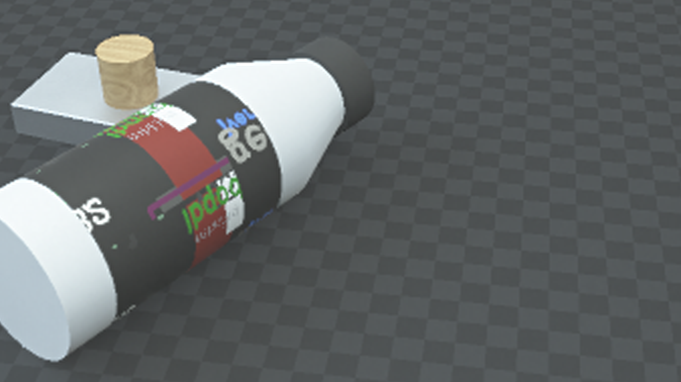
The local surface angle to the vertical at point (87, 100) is 90 degrees.
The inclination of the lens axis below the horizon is 37 degrees.
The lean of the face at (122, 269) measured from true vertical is 12 degrees.
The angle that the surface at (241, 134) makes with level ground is 43 degrees.
